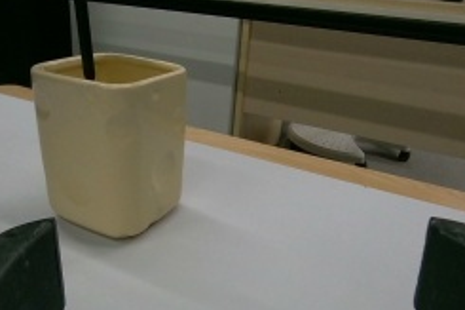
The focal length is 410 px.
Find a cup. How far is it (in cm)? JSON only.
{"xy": [109, 139], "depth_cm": 24.5}
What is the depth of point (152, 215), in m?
0.294
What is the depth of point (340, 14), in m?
0.970
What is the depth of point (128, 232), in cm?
28.3
